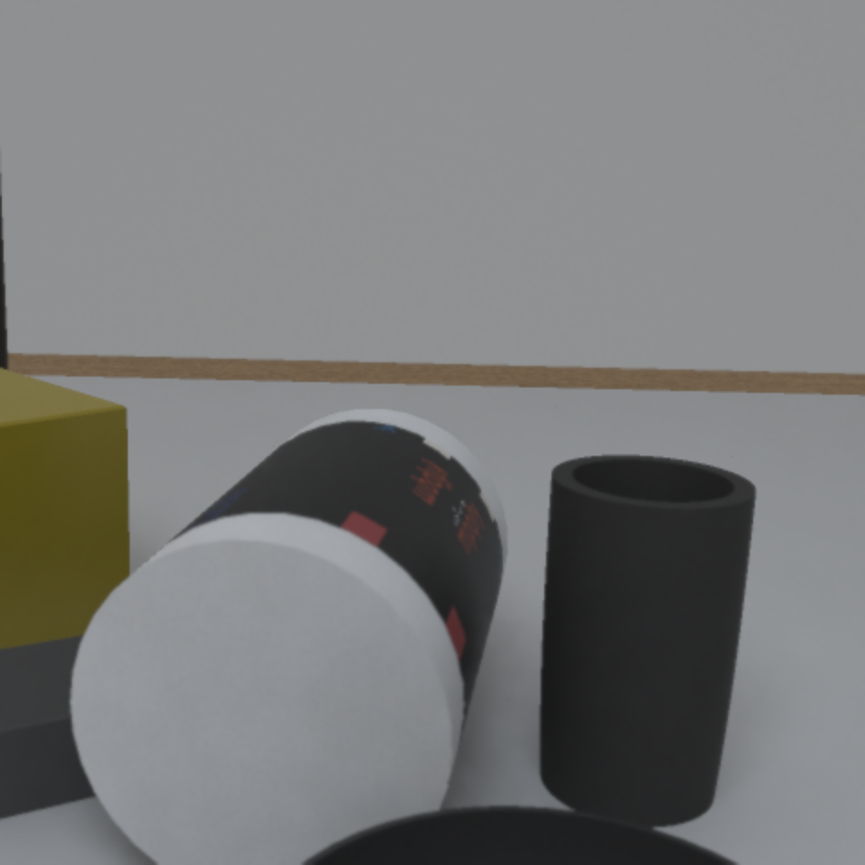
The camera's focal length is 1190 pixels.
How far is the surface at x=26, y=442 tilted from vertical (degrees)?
0 degrees.
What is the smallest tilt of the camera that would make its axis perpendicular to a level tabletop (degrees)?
77 degrees.
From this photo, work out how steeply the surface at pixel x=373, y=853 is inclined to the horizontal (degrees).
85 degrees.
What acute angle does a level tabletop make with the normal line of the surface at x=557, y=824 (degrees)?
3 degrees.
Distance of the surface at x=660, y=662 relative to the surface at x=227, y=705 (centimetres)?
8.2 centimetres.
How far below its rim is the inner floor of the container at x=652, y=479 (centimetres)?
6.3 centimetres.
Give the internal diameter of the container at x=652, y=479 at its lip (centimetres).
3.1 centimetres.
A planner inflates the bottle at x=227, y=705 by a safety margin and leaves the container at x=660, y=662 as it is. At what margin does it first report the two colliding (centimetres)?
1.1 centimetres.
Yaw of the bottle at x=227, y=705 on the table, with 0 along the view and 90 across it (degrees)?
8 degrees.
